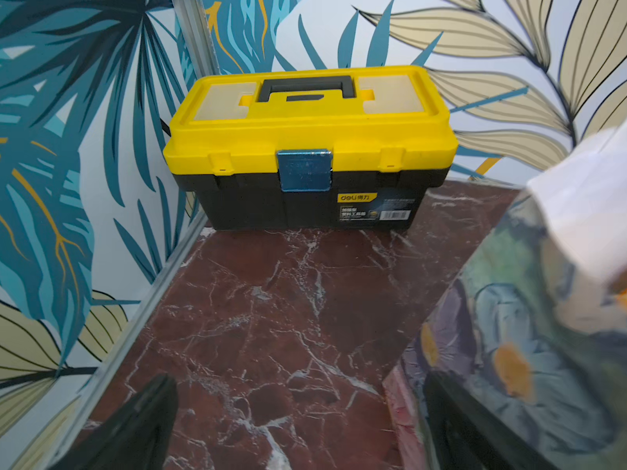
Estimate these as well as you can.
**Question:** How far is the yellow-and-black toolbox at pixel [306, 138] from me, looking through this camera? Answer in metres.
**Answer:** 0.308

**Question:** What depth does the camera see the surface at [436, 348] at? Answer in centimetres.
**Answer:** 17.5

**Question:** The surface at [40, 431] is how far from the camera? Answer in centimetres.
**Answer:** 29.7

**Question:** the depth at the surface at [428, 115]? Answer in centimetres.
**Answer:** 30.8

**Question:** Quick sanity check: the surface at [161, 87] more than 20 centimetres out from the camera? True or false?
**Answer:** true

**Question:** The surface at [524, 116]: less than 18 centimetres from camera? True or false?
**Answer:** false

